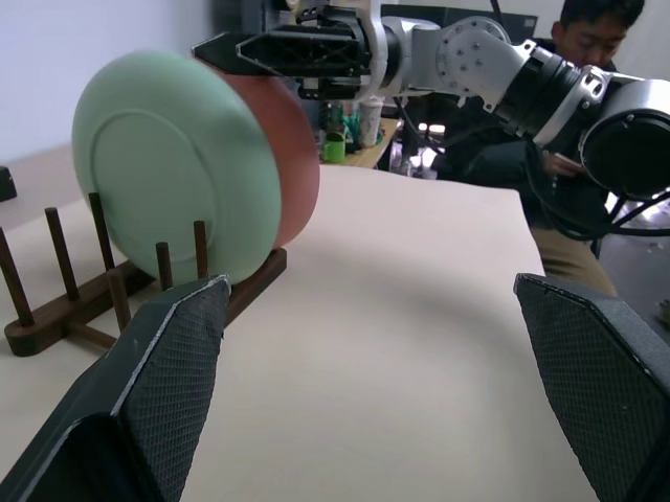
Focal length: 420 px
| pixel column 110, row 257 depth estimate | 337 millimetres |
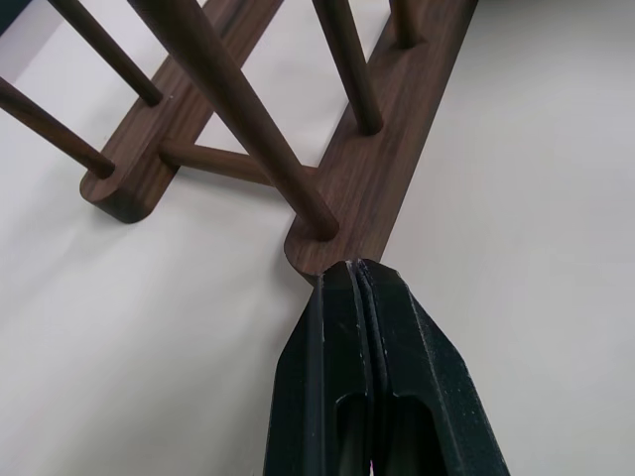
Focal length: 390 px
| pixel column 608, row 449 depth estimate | 83 millimetres |
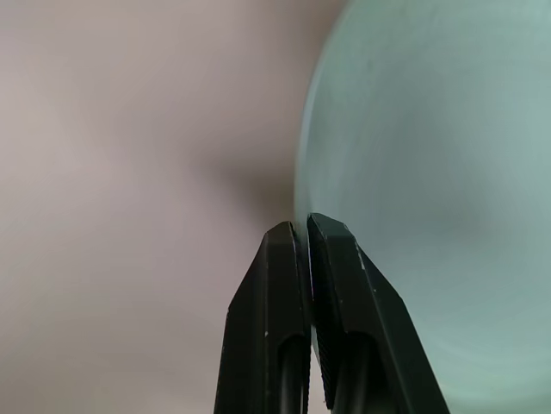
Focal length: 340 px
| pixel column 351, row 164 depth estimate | 114 millimetres |
